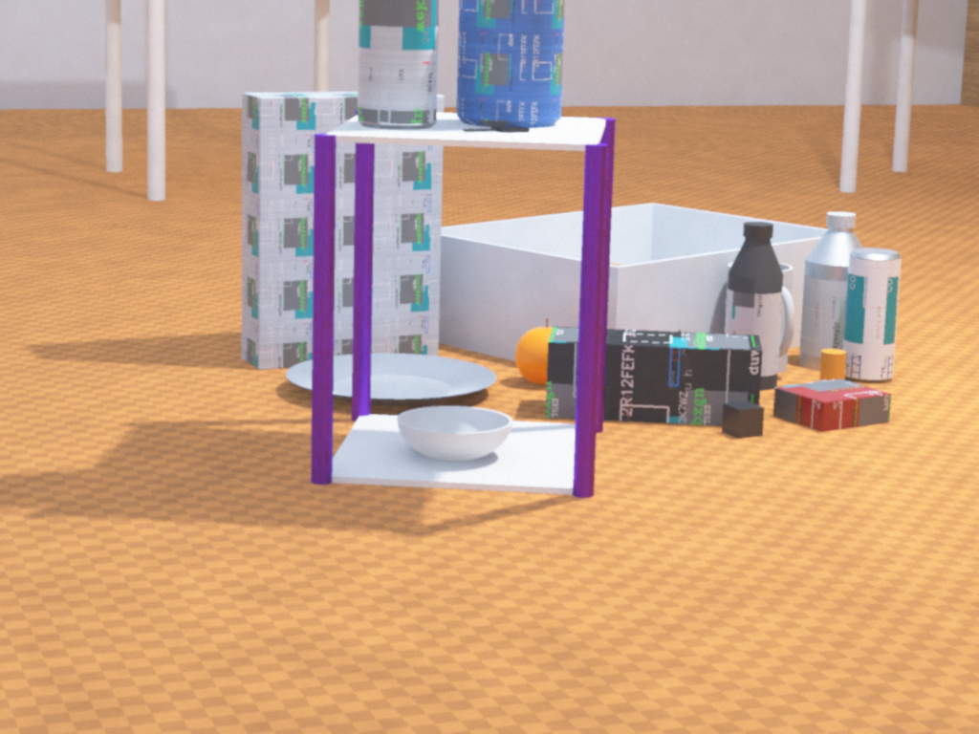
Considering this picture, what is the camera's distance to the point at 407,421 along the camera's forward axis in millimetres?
1807

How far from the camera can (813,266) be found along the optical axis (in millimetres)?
2188

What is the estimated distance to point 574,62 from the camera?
5.24 m

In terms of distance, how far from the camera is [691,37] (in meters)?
5.34

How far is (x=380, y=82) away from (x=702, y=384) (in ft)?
1.47

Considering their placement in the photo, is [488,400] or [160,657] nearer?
[160,657]

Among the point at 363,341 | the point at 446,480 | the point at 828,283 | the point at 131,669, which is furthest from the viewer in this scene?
the point at 828,283

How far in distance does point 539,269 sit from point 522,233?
0.25 metres

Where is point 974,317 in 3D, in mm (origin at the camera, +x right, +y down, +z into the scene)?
(590, -60, 2529)

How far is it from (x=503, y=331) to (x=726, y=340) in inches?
12.71

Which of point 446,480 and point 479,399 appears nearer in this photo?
point 446,480

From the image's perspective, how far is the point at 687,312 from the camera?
217.7 cm

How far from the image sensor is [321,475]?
170.6 centimetres

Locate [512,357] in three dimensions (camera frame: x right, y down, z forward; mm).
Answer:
(25, -10, 2210)

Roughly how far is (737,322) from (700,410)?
176mm

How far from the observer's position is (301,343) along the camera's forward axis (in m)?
2.14

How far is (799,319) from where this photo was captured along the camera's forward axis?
2.32 metres

